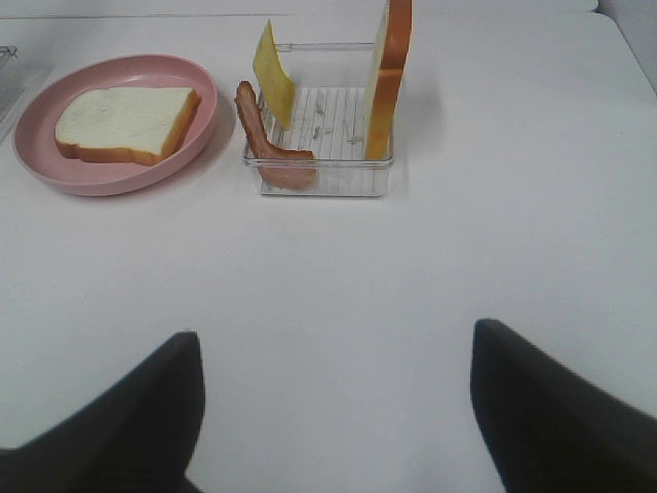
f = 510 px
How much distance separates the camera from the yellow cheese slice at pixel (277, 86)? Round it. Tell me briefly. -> 53 centimeters or so.
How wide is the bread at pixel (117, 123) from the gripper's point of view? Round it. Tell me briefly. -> Just about 13 centimeters.
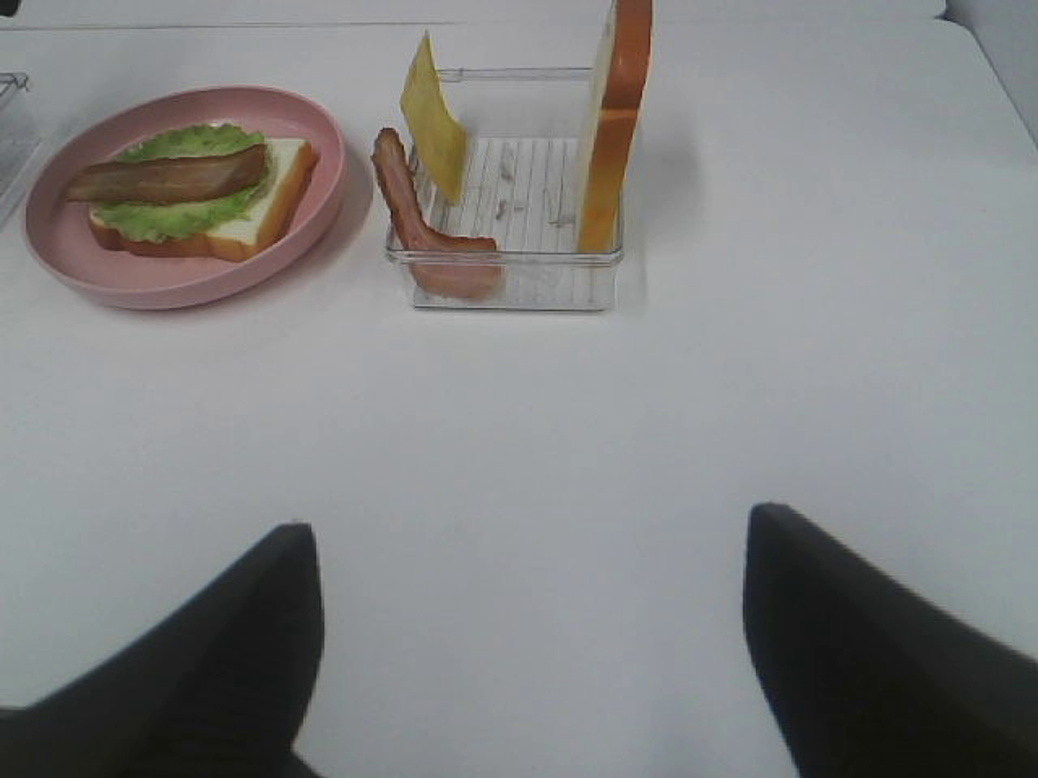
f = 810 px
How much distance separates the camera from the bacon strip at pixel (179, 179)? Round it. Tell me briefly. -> 53 centimeters or so.
